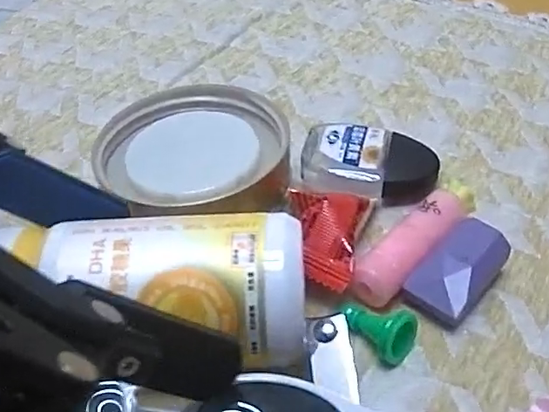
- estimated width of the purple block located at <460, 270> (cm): 2.2
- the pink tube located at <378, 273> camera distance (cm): 20.7
